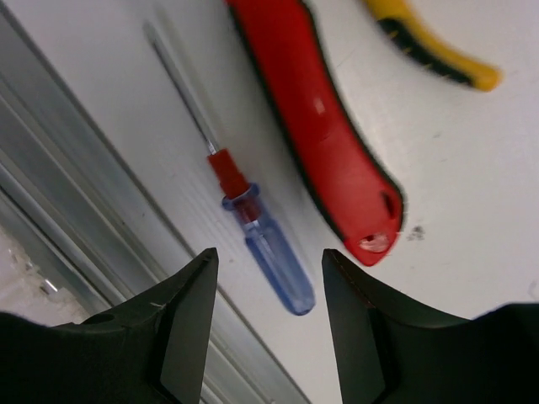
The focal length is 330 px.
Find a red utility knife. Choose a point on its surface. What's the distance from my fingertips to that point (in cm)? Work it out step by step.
Where the fingertips would meet: at (269, 256), depth ~ 14.9 cm
Red utility knife: at (358, 199), depth ~ 15.2 cm
Ahead = object depth - fingertip depth = 15.2 - 14.9 = 0.3 cm
Right of the fingertips ~ 4.1 cm
Down from the fingertips ~ -2.5 cm
Straight-line distance = sqrt(ahead**2 + right**2 + down**2) = sqrt(0.3**2 + 4.1**2 + (-2.5)**2) = 4.8 cm
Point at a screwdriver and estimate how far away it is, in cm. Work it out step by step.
Position in the image: (268, 246)
Opposite edges: (147, 22), (304, 314)
Size in pixels = sqrt((304 - 147)**2 + (314 - 22)**2) = 332 px
Physical size ~ 16.7 cm
Depth = focal length * physical size / size in pixels = 330 * 16.7 / 332 = 16.6 cm
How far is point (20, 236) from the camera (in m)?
0.18
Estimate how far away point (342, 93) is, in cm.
15.3
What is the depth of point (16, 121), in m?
0.17
